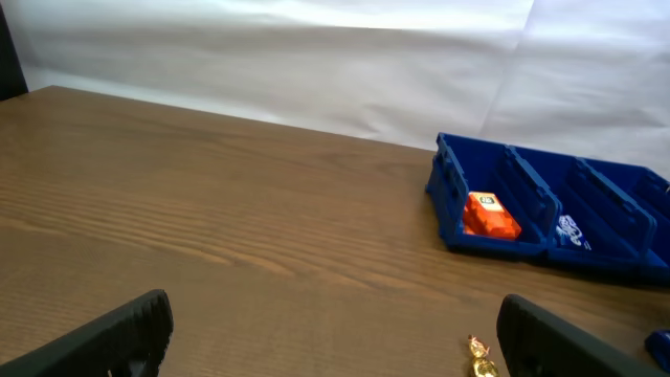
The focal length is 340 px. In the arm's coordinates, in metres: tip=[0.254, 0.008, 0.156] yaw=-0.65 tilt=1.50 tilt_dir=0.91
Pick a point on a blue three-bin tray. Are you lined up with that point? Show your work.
Blue three-bin tray: pixel (629, 235)
Going straight down, the gripper lands: below the picture
Gap right in the picture ≈ 0.331 m
Gap up in the picture ≈ 0.243 m
Picture right, in the arm's axes = (cos(yaw), sin(yaw)) = (cos(-0.65), sin(-0.65)) = (0.796, -0.605)
Picture up, in the arm's axes = (-sin(yaw), cos(yaw)) = (0.605, 0.796)
Move = gap right * picture right + gap up * picture up = 0.331 * (0.796, -0.605) + 0.243 * (0.605, 0.796) = (0.410, -0.007) m
Goal = tip + move = (0.254, 0.008) + (0.410, -0.007) = (0.664, 0.001) m
Distance to move = sqrt(0.410^2 + (-0.007)^2) = 0.410 m
Lined up (within 0.02 m)? 0.410 >= 0.02, so no
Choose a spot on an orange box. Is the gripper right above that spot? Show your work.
Orange box: pixel (489, 221)
Going straight down, the gripper lands: below the picture
Gap right in the picture ≈ 0.180 m
Gap up in the picture ≈ 0.245 m
Picture right, in the arm's axes = (cos(yaw), sin(yaw)) = (cos(-0.65), sin(-0.65)) = (0.796, -0.605)
Picture up, in the arm's axes = (-sin(yaw), cos(yaw)) = (0.605, 0.796)
Move = gap right * picture right + gap up * picture up = 0.180 * (0.796, -0.605) + 0.245 * (0.605, 0.796) = (0.292, 0.086) m
Goal = tip + move = (0.254, 0.008) + (0.292, 0.086) = (0.546, 0.094) m
Distance to move = sqrt(0.292^2 + 0.086^2) = 0.304 m
Lined up (within 0.02 m)? 0.304 >= 0.02, so no
